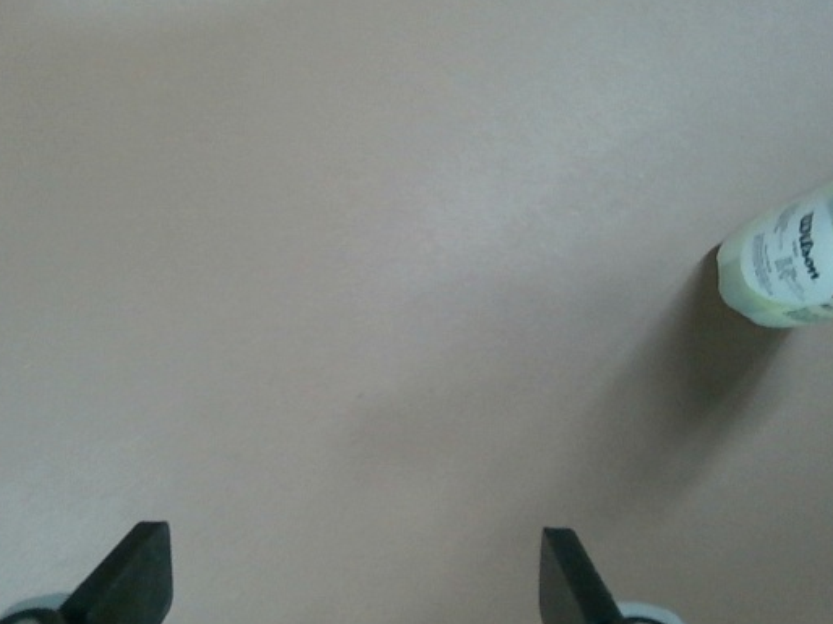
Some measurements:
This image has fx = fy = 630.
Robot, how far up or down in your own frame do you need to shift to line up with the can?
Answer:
8.5 centimeters up
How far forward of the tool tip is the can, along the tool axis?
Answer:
17.0 centimeters
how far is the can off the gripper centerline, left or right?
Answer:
22.8 centimeters right
